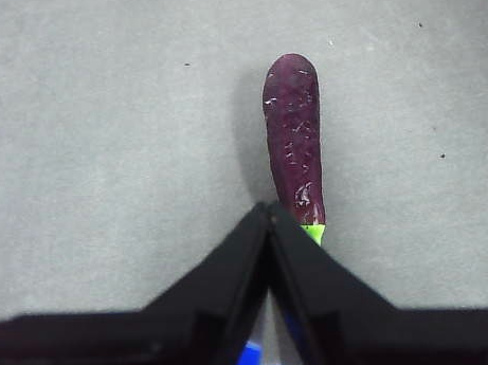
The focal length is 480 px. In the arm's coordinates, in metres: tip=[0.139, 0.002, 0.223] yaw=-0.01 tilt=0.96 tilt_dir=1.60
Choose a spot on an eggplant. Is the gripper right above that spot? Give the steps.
Eggplant: at (293, 135)
Spot straight below the gripper: (289, 363)
Error right in the image ≈ 0.009 m
Error up in the image ≈ 0.135 m
Image right, in the arm's axes = (cos(yaw), sin(yaw)) = (cos(-0.01), sin(-0.01)) = (1.000, -0.010)
Image up, in the arm's axes = (-sin(yaw), cos(yaw)) = (0.010, 1.000)
Move = error right * image right + error up * image up = 0.009 * (1.000, -0.010) + 0.135 * (0.010, 1.000) = (0.010, 0.135) m
Goal = tip + move = (0.139, 0.002) + (0.010, 0.135) = (0.149, 0.137) m
Length of the move = sqrt(0.010^2 + 0.135^2) = 0.135 m
Lined up (within 0.02 m)? 0.135 >= 0.02, so no
